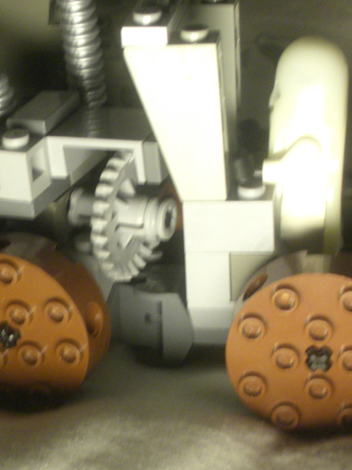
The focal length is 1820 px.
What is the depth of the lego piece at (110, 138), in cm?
34.4
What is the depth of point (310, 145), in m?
0.323
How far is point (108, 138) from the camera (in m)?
0.340
